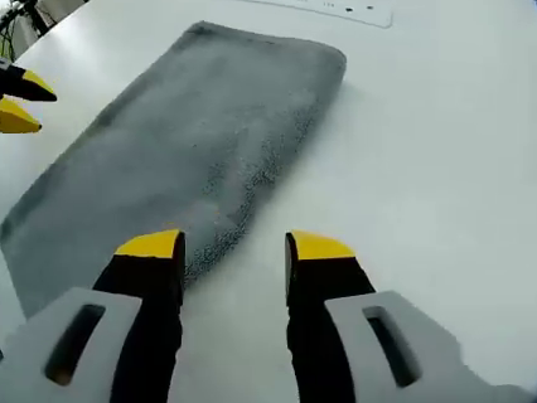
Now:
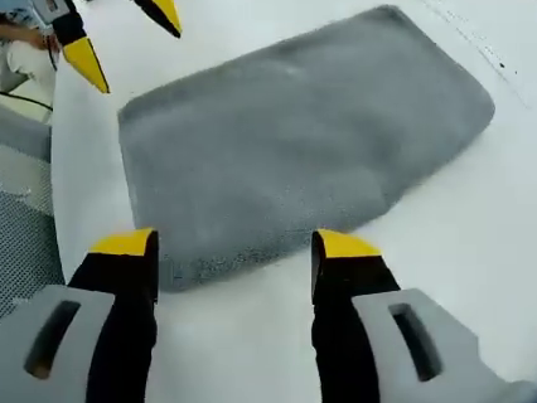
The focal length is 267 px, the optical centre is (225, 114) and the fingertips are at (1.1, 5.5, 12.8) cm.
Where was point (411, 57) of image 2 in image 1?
[237, 56]
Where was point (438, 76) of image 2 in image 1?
[270, 58]
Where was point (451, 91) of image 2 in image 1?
[290, 64]
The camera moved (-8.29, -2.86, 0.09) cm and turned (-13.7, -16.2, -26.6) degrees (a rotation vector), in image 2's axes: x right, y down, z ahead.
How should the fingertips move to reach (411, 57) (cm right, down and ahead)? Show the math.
In image 1: (237, 56)
Lens distortion: too large to triangulate
Depth by eye ~ 23.1 cm
Right of the camera ~ 20.0 cm
Down from the camera ~ -6.1 cm
From the fingertips = (right, down, depth) - fingertips = (20.0, -6.1, 23.1) - (1.1, 5.5, 12.8) = (18.9, -11.6, 10.3) cm
Between the fingers? no
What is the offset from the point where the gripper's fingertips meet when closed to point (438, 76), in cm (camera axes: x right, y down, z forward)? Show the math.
In image 1: (270, 58)
Lens distortion: too large to triangulate
Depth by eye ~ 20.8 cm
Right of the camera ~ 21.9 cm
Down from the camera ~ -3.9 cm
From the fingertips = (right, down, depth) - fingertips = (21.9, -3.9, 20.8) - (1.1, 5.5, 12.8) = (20.8, -9.4, 8.0) cm
Between the fingers? no
